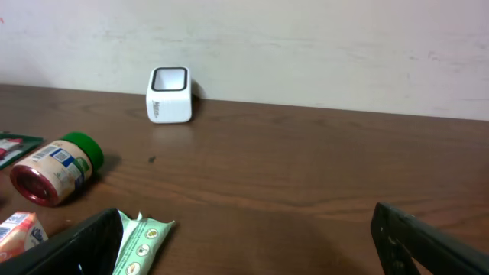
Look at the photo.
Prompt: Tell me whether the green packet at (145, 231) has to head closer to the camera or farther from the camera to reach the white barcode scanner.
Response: farther

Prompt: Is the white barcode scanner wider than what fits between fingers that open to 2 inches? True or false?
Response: true

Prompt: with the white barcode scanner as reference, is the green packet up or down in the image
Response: down

